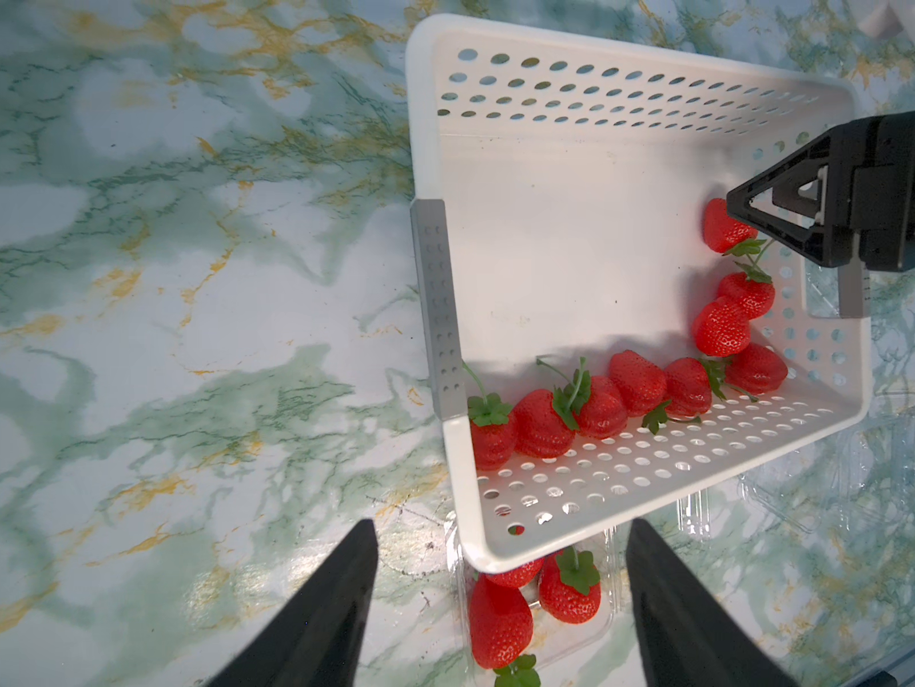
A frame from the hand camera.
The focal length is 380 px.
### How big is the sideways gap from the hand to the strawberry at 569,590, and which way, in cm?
4.8 cm to the right

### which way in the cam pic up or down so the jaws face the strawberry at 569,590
down

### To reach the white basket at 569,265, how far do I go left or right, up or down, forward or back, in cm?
5.3 cm to the right / 0.2 cm up / 19.2 cm forward

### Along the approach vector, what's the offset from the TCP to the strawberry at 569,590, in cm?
about 8.1 cm

